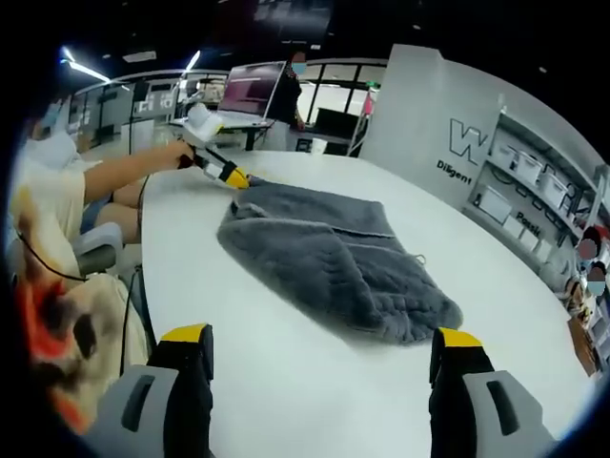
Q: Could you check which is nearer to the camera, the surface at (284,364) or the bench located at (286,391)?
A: the bench located at (286,391)
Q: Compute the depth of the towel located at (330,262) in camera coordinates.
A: about 24.9 centimetres
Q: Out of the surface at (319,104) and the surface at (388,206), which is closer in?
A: the surface at (388,206)
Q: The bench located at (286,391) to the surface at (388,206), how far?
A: about 54.9 centimetres
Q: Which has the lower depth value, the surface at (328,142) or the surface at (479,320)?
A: the surface at (479,320)
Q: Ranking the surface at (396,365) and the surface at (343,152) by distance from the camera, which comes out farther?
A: the surface at (343,152)
